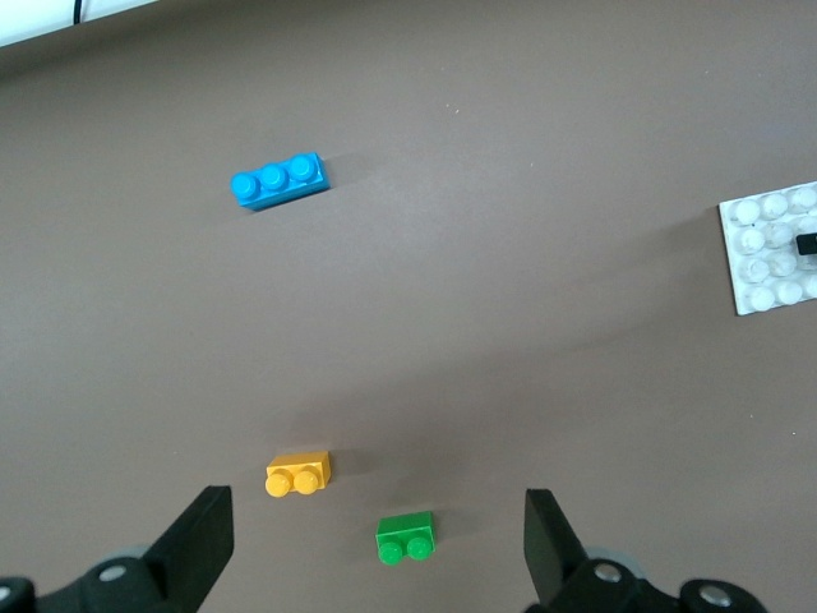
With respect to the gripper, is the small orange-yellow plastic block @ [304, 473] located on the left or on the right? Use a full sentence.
With respect to the fingers, the small orange-yellow plastic block @ [304, 473] is located on the left.
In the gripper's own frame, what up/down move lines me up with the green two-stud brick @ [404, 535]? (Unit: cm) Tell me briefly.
It's 21.8 cm down in the gripper's frame.
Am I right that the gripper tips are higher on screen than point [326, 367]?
No.
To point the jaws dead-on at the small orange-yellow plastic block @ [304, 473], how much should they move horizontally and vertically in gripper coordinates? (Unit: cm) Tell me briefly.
Shift 10.6 cm to the left and 14.2 cm down.
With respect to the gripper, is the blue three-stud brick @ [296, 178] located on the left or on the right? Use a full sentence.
With respect to the fingers, the blue three-stud brick @ [296, 178] is located on the left.
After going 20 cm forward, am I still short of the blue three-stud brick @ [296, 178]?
yes
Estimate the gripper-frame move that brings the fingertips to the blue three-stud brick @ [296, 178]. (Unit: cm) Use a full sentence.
Go 11.2 cm to the left, 17.1 cm up and 37.1 cm forward.
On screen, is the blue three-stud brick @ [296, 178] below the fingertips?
No.
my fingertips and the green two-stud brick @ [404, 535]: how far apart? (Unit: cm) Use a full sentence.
The straight-line distance between the gripper tips and the green two-stud brick @ [404, 535] is 42.5 cm.
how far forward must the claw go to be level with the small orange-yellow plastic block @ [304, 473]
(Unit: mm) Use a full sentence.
For the fingertips to be even with the small orange-yellow plastic block @ [304, 473], the arm must advance 355 mm.
